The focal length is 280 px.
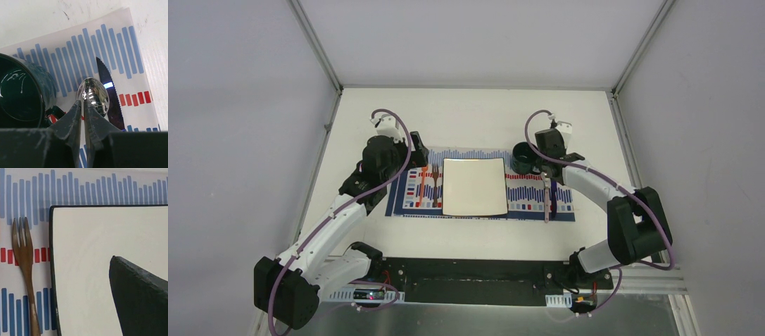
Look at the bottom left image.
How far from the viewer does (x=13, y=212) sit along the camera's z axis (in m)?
0.328

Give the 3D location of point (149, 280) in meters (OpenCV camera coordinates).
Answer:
(0.024, 0.010, 0.113)

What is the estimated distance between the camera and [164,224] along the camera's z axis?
412mm

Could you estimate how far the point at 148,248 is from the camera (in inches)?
15.64

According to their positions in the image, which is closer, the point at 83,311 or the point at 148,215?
the point at 83,311

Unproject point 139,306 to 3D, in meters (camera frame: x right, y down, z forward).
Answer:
(0.021, 0.021, 0.117)

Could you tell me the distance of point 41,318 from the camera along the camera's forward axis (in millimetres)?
329

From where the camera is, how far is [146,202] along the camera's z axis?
423 mm

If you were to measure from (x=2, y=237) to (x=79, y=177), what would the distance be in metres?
0.134

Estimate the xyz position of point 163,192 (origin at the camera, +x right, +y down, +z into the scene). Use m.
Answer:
(0.116, -0.089, 0.441)

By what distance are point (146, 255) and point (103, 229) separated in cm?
7.2

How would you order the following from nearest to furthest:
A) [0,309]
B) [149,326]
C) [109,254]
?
[149,326] → [0,309] → [109,254]

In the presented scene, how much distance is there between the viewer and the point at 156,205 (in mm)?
409

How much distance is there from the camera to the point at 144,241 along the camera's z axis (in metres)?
0.396

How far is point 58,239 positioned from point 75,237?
23mm

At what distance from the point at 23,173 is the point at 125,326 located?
26.0 centimetres

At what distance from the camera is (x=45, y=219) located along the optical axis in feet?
1.140

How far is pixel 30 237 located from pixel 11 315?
9.2cm

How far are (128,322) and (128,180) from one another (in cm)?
31.7

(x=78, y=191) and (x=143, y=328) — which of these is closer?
(x=143, y=328)

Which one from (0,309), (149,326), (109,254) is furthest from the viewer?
(109,254)

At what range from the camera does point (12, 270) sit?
12.62 inches

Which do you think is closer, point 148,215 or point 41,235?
point 41,235
